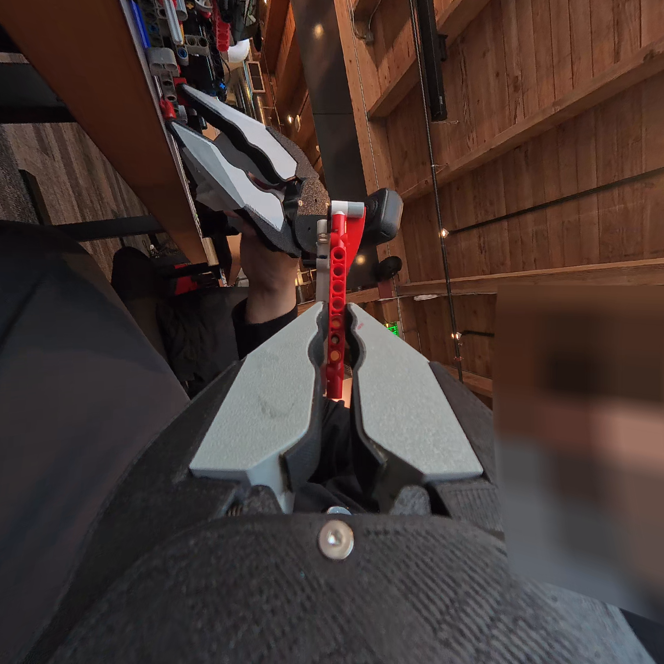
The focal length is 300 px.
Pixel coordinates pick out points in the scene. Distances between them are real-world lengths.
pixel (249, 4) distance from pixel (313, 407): 0.7 ft
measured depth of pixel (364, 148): 13.9 ft
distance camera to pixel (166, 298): 3.9 ft
